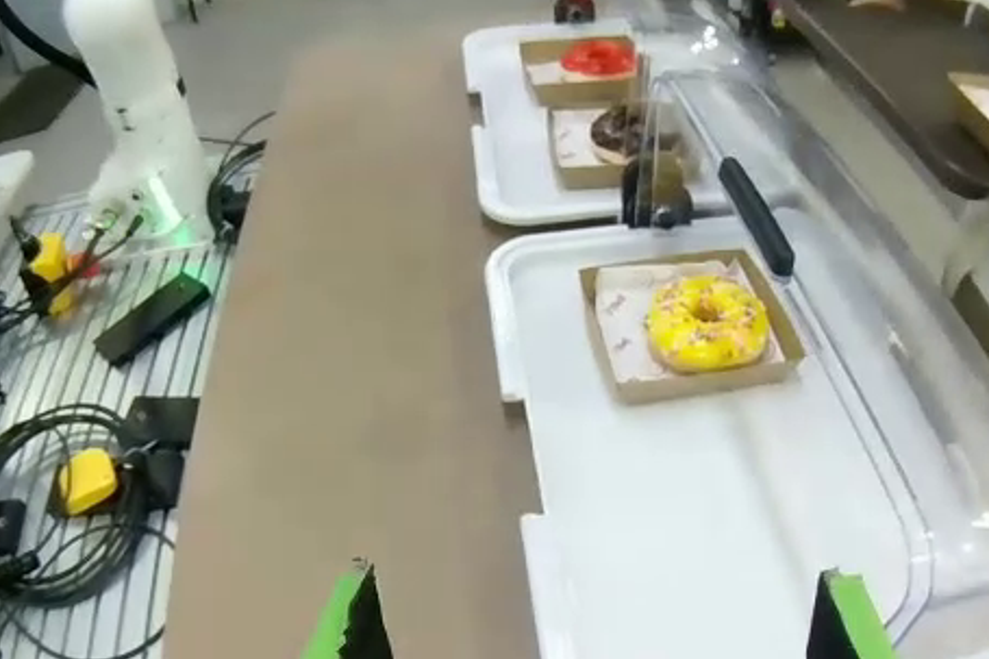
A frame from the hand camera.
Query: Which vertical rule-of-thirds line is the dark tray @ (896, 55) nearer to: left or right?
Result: right
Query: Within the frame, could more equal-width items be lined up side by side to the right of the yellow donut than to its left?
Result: no
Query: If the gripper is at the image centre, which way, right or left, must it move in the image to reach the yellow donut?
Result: right
